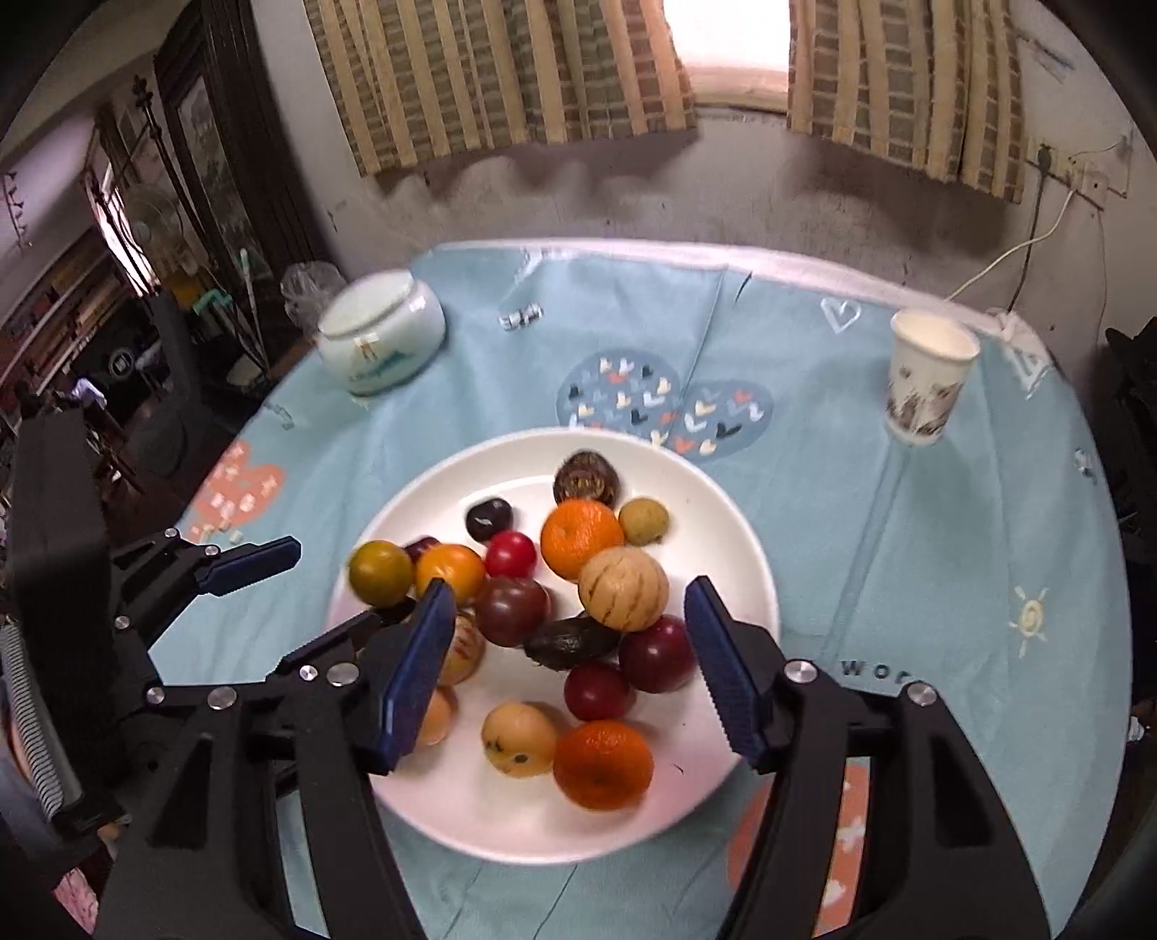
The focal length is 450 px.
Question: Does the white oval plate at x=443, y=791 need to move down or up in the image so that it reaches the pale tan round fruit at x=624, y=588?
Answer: Up.

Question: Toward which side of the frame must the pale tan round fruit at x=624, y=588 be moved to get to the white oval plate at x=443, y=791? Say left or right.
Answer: Left.

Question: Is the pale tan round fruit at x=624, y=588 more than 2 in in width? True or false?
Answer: False.

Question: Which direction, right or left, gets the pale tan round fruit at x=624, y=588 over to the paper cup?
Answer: Right.

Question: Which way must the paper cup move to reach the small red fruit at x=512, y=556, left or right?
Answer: Left.

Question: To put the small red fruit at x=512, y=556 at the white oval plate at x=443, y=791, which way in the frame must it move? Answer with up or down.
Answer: Down.

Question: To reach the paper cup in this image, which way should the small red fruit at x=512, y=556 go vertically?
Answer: Up.

